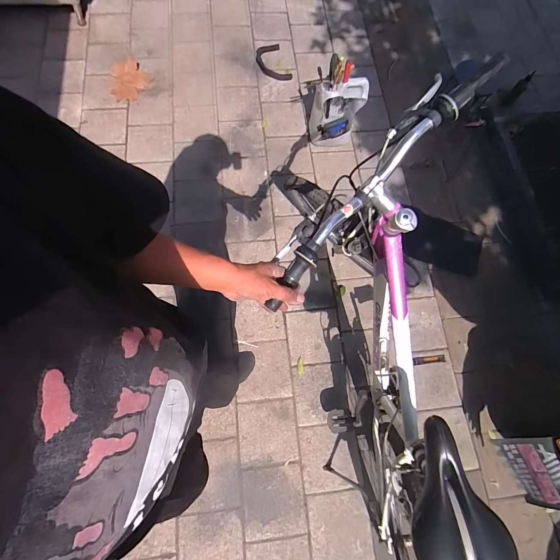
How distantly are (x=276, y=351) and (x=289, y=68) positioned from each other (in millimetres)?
1665

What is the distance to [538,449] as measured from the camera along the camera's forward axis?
3.455ft

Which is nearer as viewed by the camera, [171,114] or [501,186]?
[501,186]

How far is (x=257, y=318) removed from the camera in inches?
55.65

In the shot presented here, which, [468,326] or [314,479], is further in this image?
[468,326]

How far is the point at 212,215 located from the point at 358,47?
4.705ft

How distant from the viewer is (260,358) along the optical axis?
136.4cm

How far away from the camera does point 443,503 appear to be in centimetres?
54.3

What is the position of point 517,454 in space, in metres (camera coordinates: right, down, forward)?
(0.859, 0.631, 1.112)

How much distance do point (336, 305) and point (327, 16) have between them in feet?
6.180

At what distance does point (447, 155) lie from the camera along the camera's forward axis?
1.641 metres

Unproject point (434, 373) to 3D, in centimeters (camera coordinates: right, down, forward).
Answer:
(68.5, 41.4, 136.8)

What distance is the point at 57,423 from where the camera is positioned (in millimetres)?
188

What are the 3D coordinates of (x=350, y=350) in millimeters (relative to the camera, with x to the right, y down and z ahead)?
(317, 315, 1377)

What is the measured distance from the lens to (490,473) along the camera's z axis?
1241 millimetres

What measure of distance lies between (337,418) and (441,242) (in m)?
0.955

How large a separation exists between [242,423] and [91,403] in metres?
1.188

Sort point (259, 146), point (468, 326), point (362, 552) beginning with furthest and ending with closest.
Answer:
1. point (259, 146)
2. point (468, 326)
3. point (362, 552)

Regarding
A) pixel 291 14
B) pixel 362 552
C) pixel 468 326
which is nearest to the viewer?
pixel 362 552

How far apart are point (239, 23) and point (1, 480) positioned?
8.135 ft

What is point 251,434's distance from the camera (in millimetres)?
1273

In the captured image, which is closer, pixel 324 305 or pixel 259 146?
pixel 324 305

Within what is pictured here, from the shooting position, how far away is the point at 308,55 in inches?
75.19
